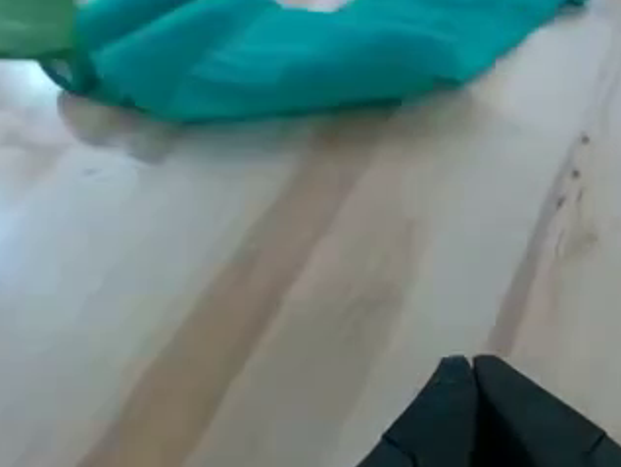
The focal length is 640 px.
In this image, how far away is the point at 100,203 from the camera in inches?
11.89

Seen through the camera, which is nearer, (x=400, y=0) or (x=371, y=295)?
(x=371, y=295)

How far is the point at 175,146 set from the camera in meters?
0.326

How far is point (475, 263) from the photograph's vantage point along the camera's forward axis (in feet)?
0.861

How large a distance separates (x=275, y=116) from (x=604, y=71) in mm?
189

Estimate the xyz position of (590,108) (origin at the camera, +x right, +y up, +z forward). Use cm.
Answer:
(15.1, 6.7, 32.8)

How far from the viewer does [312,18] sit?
348mm

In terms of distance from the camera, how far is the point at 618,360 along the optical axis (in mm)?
226

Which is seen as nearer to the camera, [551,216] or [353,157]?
[551,216]

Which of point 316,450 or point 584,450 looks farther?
point 316,450

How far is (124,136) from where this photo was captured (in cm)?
33.3

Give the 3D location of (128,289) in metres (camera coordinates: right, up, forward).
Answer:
(-0.072, -0.023, 0.267)

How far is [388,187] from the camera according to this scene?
297 millimetres

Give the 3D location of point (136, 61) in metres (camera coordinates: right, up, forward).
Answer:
(-0.081, 0.081, 0.323)

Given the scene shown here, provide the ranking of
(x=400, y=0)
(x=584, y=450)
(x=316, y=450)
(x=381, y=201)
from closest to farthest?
(x=584, y=450) < (x=316, y=450) < (x=381, y=201) < (x=400, y=0)

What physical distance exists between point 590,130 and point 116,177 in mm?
235

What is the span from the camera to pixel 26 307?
26.4 cm

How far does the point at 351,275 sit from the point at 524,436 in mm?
193

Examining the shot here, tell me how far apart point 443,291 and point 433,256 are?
1.9cm

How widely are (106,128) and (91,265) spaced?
0.298 feet

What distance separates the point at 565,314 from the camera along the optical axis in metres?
0.242

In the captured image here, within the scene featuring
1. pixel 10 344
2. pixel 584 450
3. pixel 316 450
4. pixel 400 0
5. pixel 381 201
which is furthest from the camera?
pixel 400 0

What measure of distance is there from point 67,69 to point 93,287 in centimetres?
13.7
